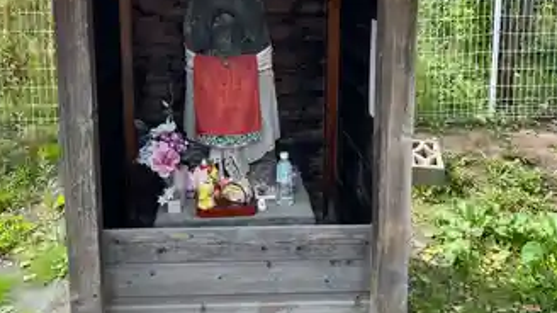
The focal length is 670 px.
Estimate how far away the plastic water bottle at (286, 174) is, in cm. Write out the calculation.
Edge pixels: (285, 151), (284, 202)
True size ≈ 31.1 cm
Size in the image = sqrt((285 - 284)^2 + (202 - 151)^2) = 51 px
Depth = focal length * true size / size in the image = 670 * 31.1 / 51 = 408.6 cm
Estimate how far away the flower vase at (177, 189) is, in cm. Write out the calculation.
Edge pixels: (184, 165), (175, 213)
True size ≈ 28.7 cm
Size in the image = sqrt((184 - 175)^2 + (213 - 165)^2) = 49 px
Depth = focal length * true size / size in the image = 670 * 28.7 / 49 = 392.4 cm
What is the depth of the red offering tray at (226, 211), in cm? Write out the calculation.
Edge pixels: (196, 211), (256, 209)
True size ≈ 34.5 cm
Size in the image = sqrt((256 - 196)^2 + (211 - 209)^2) = 60 px
Depth = focal length * true size / size in the image = 670 * 34.5 / 60 = 385.2 cm
